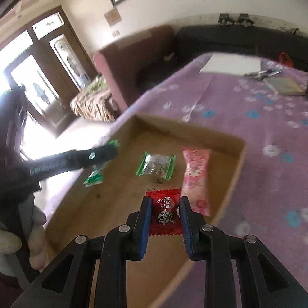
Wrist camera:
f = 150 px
**Estimate the camera's range to the white flat box near x=231, y=63. (Unit: cm) Leave out the unit.**
36.9

**Find the distance between the red candy packet near x=165, y=213 and the camera. (Unit: cm) Leave out the unit.**
10.8

**Give the depth of pixel x=172, y=209 relative to the camera. (Unit: cm) Leave out the unit.**
11.0

**Depth estimate for the pink packet near x=196, y=175, please. (Unit: cm) Leave out the unit.**
17.0

